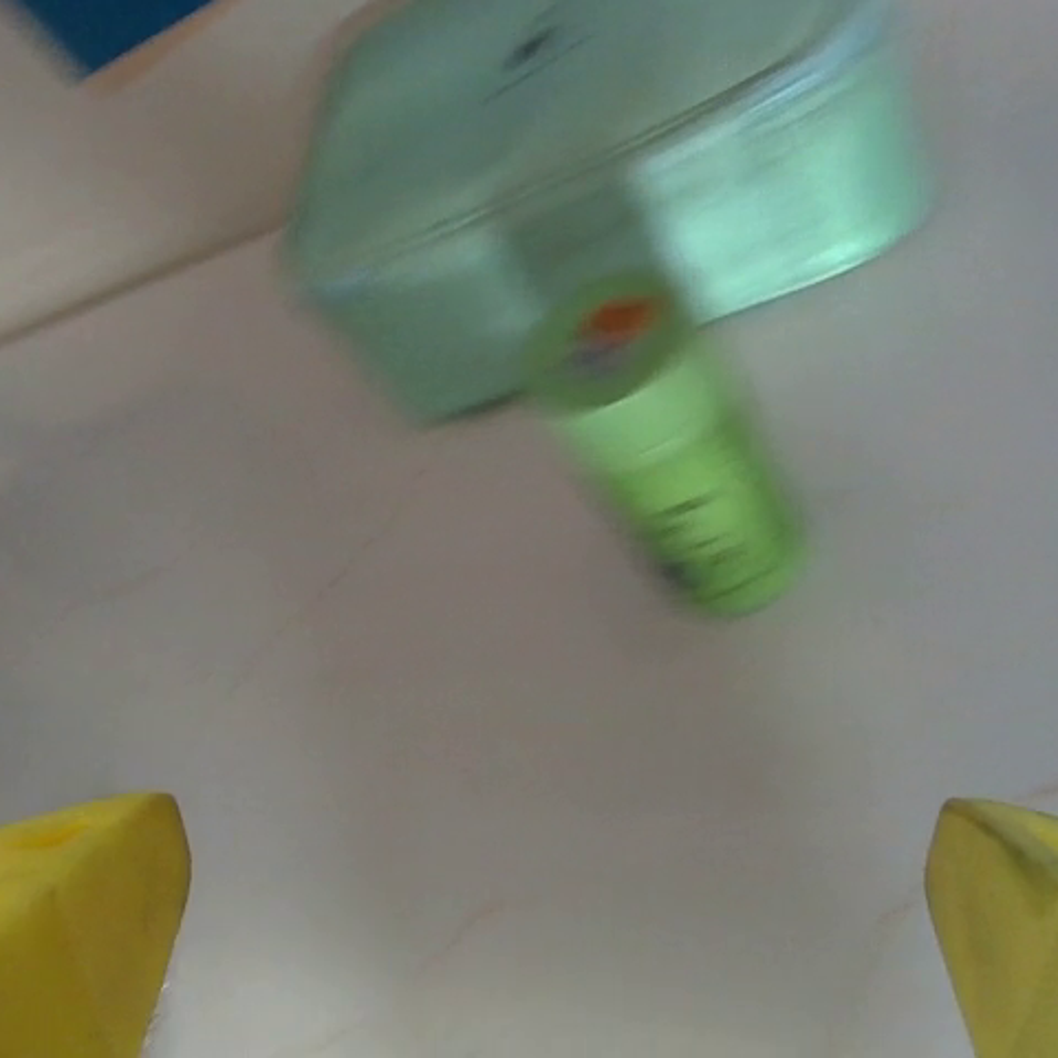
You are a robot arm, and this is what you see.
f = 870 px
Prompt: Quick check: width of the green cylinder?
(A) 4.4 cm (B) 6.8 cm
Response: A

